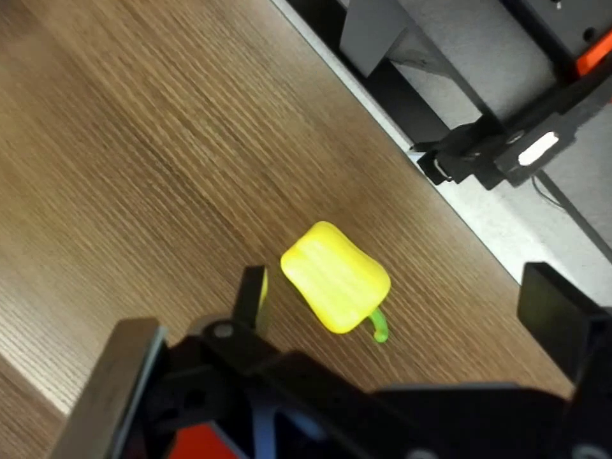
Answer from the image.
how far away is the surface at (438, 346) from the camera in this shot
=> 0.298 meters.
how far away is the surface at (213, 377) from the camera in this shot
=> 0.104 meters.
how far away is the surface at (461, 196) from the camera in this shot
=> 0.290 meters.
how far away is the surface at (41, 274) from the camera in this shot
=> 0.303 meters.
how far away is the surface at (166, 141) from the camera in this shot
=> 0.284 meters.
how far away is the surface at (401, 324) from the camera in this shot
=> 0.297 meters.
